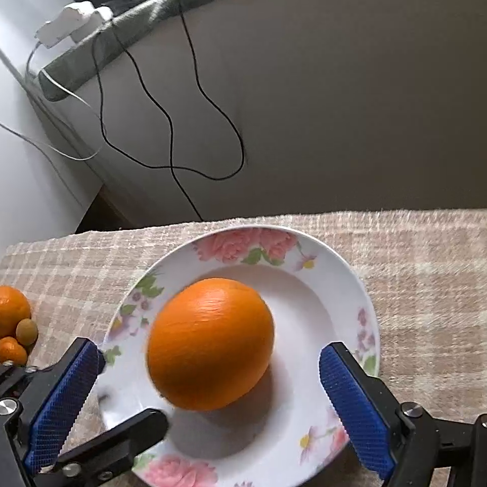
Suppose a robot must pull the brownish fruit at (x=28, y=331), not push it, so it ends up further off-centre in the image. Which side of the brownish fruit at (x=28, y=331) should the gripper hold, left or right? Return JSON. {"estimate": "left"}
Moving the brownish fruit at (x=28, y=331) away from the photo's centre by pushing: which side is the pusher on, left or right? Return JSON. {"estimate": "right"}
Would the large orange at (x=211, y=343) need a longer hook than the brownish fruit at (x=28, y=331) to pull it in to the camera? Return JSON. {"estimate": "no"}
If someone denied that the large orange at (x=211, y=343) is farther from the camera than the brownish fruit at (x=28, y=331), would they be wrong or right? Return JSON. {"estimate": "right"}
